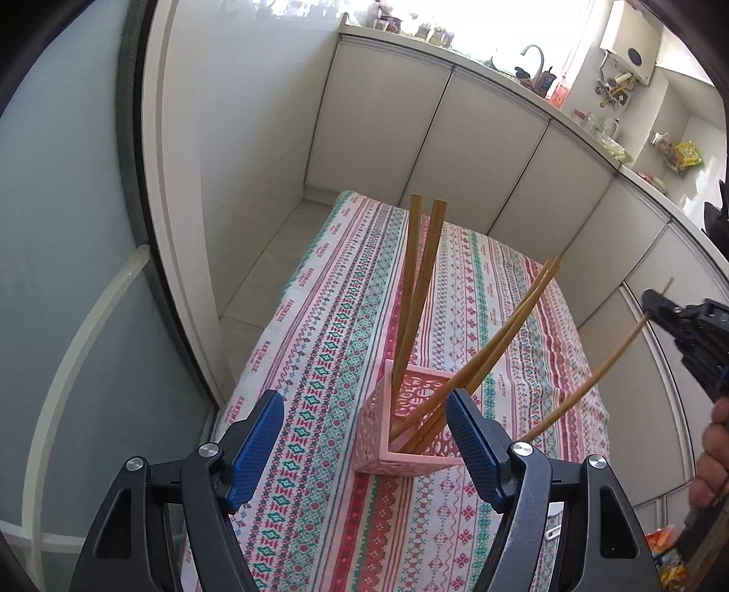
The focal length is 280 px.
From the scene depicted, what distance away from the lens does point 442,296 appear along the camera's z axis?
454 millimetres

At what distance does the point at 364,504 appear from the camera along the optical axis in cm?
22.9

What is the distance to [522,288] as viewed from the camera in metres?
0.552

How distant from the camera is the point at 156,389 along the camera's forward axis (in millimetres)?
266

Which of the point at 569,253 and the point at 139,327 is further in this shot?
the point at 569,253

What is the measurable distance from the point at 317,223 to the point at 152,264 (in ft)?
3.013

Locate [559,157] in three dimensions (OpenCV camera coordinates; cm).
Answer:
(75.5, -63.5, 76.7)

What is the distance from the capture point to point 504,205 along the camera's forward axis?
3.243 ft

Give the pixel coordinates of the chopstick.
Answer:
[596,378]

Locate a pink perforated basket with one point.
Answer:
(400, 433)

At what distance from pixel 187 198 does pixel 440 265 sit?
16.94 inches

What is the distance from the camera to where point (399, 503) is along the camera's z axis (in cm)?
23.7

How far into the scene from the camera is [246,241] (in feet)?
2.310

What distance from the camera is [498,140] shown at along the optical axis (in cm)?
79.5

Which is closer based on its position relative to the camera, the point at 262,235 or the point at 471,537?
the point at 471,537

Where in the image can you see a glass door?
(68, 273)

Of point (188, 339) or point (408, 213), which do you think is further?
point (408, 213)

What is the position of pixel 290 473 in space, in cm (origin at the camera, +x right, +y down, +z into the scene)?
(-7.1, 14.4, 22.9)

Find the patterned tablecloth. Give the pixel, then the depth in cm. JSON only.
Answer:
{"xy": [346, 319], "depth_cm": 36.9}

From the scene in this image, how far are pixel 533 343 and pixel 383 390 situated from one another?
0.389m

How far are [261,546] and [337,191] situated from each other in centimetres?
116.6
